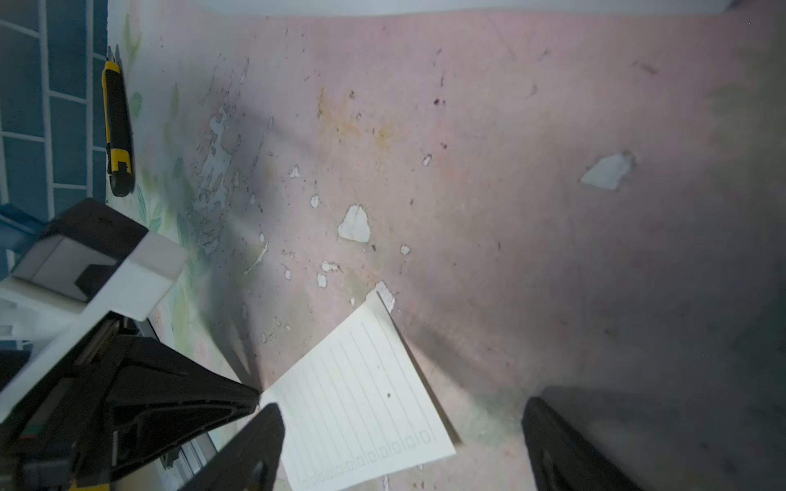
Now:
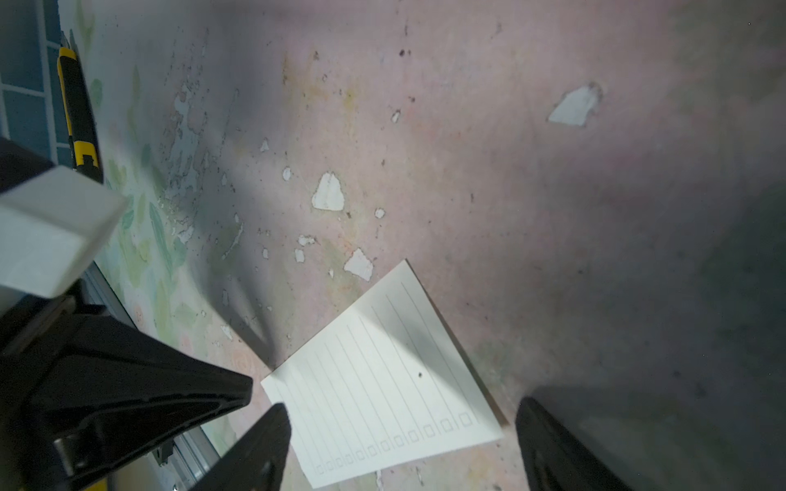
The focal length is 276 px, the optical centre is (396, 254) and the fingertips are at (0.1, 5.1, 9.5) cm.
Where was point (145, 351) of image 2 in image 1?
[178, 365]
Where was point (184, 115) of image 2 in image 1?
[219, 135]
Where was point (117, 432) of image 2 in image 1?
[151, 431]
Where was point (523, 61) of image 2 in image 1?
[557, 123]
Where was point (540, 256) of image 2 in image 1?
[565, 311]
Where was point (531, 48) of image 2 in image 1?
[566, 112]
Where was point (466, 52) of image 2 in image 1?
[500, 108]
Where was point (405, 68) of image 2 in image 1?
[438, 117]
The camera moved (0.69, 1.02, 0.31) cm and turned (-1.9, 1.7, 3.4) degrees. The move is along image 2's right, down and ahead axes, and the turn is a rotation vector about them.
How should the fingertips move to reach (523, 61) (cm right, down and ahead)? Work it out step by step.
Match in image 1: (557, 123)
Lens distortion: small, but non-square pixels can throw off triangulation
Estimated depth ≈ 8.2 cm
Right of the camera ≈ 3.8 cm
Down from the camera ≈ -5.3 cm
From the fingertips = (right, down, depth) - fingertips = (3.8, -5.3, 8.2) - (0.1, 5.1, 9.5) = (3.7, -10.4, -1.3) cm
Between the fingers? no
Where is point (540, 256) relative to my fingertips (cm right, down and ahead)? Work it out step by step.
Match in image 1: (565, 311)
Lens distortion: small, but non-square pixels can throw off triangulation
Estimated depth ≈ 8.6 cm
Right of the camera = (x - centre x) · depth / focal length = (540 - 396) · 8.6 / 276 = 4.5 cm
Down from the camera = (y - centre y) · depth / focal length = (256 - 254) · 8.6 / 276 = 0.1 cm
From the fingertips = (right, down, depth) - fingertips = (4.5, 0.1, 8.6) - (0.1, 5.1, 9.5) = (4.4, -5.0, -0.9) cm
Between the fingers? no
